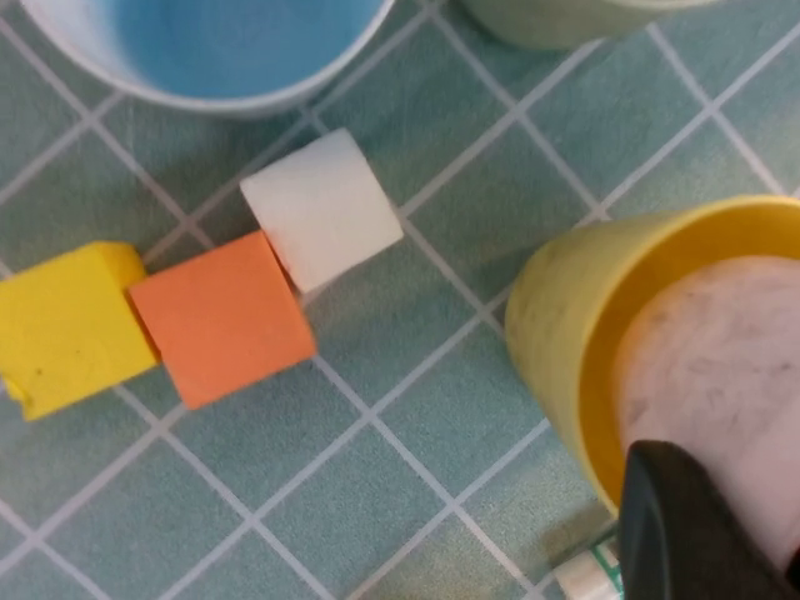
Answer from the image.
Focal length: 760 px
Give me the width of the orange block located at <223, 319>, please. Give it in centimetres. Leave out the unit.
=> 3.5
